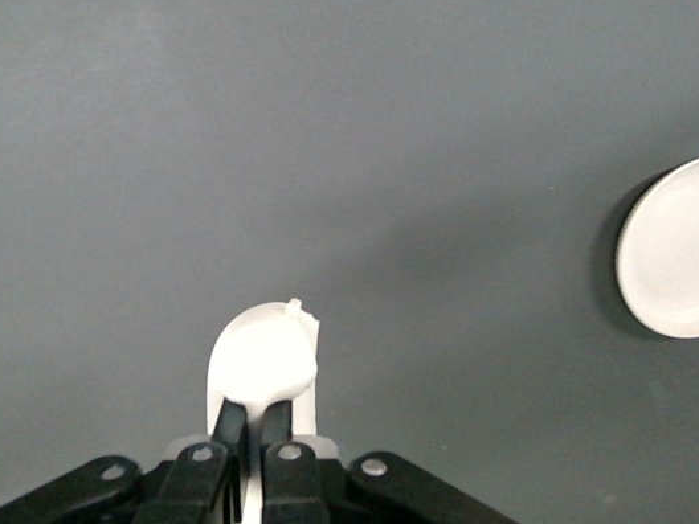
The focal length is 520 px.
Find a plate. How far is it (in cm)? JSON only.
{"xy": [663, 257], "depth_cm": 54.8}
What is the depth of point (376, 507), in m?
0.104
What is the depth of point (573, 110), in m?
0.503
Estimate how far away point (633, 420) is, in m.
0.602
